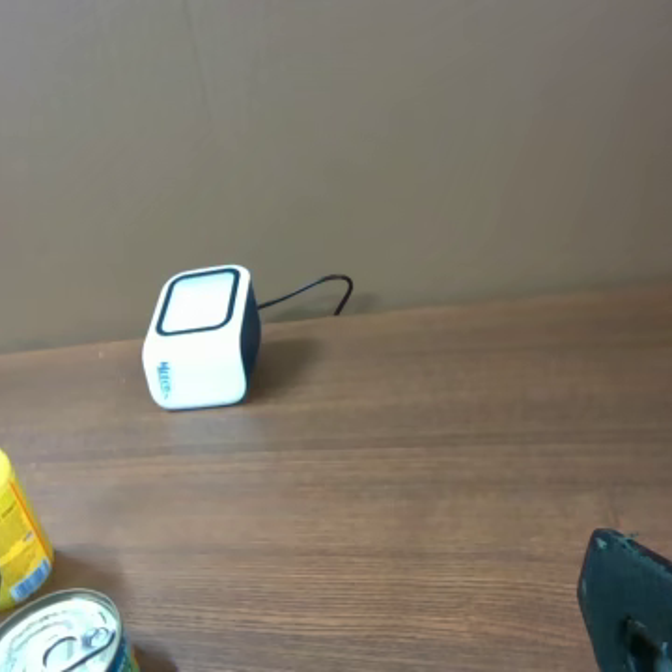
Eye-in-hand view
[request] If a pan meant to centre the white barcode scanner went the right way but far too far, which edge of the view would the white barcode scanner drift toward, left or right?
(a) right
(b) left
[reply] a
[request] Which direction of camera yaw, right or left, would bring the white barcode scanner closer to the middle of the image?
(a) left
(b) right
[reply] a
